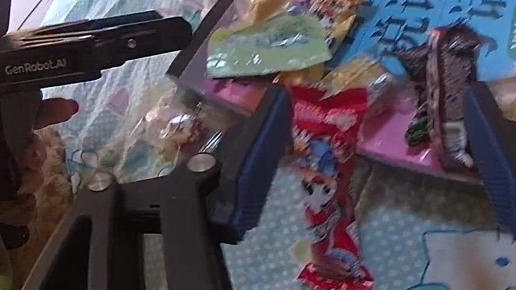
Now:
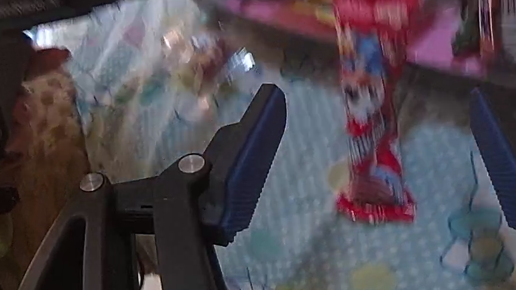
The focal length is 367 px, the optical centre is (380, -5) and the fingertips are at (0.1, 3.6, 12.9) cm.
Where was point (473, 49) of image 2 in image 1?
[427, 140]
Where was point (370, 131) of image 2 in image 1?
[325, 218]
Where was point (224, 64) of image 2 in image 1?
[200, 142]
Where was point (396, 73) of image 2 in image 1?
[348, 167]
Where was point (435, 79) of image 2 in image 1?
[391, 169]
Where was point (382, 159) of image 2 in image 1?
[338, 242]
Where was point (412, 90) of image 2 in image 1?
[372, 175]
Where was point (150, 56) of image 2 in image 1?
[133, 124]
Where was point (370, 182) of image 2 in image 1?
[328, 261]
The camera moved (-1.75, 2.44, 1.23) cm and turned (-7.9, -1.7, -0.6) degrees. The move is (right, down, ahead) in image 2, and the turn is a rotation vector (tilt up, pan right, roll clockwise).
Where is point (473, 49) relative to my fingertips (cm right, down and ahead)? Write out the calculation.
In image 1: (427, 140)
Lens distortion: small
Corrected for the turn = (427, 140) rotated by (7.9, 1.7, 0.6) degrees = (435, 85)
Parallax in x = 435 − 473 = -38 px
Pixels from centre = 435 − 380 = 55 px
Depth = (focal length × move right − pixels from centre × move ahead) ÷ parallax = (367 × (-1.75) − 55 × 1.23) ÷ (-38) = (-642.25 − 67.65) ÷ (-38) = -709.9 ÷ (-38) = 18.7 cm
Right of the camera ≈ 4.9 cm
Down from the camera ≈ 2.8 cm
Offset = (right, down, depth) − fingertips = (4.9, 2.8, 18.7) − (0.1, 3.6, 12.9) = (4.8, -0.8, 5.8) cm
If I closed now, would that point be between the fingertips? no
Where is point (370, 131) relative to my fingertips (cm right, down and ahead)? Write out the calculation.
In image 1: (325, 218)
Lens distortion: too large to triangulate
Depth by eye ≈ 14.5 cm
Right of the camera ≈ -0.4 cm
Down from the camera ≈ 5.6 cm
Offset = (right, down, depth) − fingertips = (-0.4, 5.6, 14.5) − (0.1, 3.6, 12.9) = (-0.5, 2.0, 1.6) cm
If I closed now, would that point be between the fingertips? no
